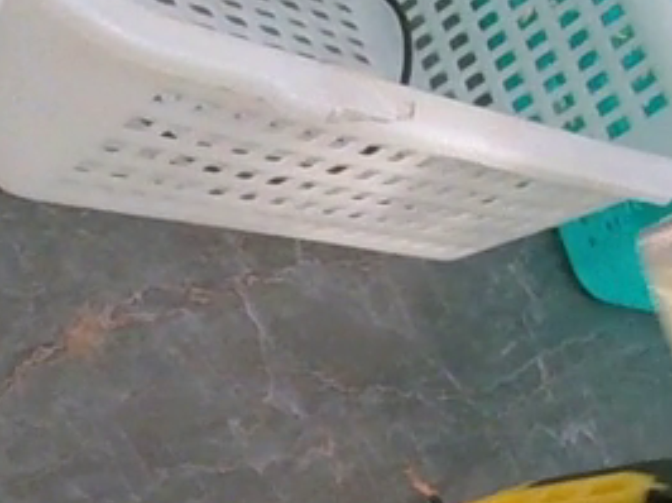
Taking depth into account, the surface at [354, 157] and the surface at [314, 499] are 0.101m apart.
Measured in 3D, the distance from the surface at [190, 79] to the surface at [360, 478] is 0.156m.
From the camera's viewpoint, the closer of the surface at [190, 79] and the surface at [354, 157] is the surface at [190, 79].
